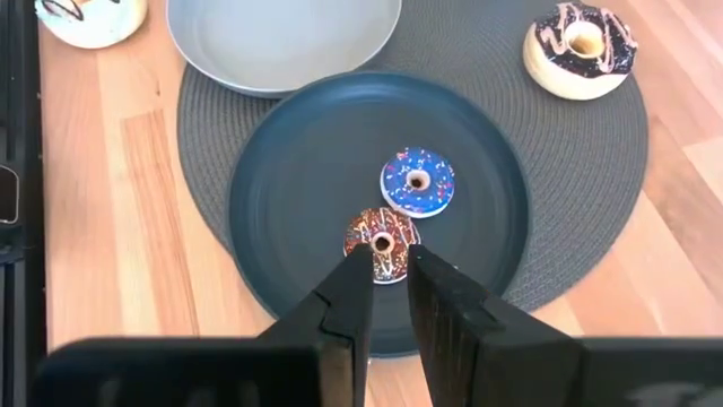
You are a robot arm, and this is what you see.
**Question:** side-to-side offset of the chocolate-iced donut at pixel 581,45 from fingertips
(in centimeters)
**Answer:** 15.7 cm to the right

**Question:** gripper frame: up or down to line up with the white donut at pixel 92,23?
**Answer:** Up

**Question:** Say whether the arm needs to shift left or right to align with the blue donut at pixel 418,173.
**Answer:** Right

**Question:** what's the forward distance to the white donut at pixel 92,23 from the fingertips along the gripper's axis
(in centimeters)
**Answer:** 23.8 cm

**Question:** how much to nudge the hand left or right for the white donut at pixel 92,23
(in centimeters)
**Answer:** 23.5 cm to the left

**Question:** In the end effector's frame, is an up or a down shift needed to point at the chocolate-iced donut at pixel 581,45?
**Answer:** Up

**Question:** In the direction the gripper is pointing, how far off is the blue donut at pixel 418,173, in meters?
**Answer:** 0.143 m

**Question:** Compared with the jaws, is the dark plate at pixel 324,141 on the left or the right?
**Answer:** Left

